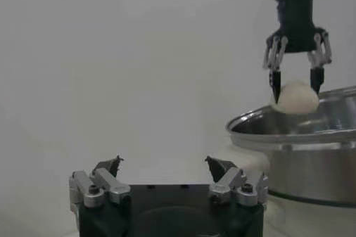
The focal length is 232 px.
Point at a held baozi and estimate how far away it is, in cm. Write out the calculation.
Pixel: (297, 98)
Opposite edges: (296, 79), (296, 113)
Span in the image = 113 - 79 = 34 px
Actual span ≈ 5.8 cm
Distance from the camera = focal length · actual span / span in the image = 232 · 5.8 / 34 = 39.6 cm
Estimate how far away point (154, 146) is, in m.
0.665
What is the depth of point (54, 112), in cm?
63.2
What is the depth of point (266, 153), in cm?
26.0
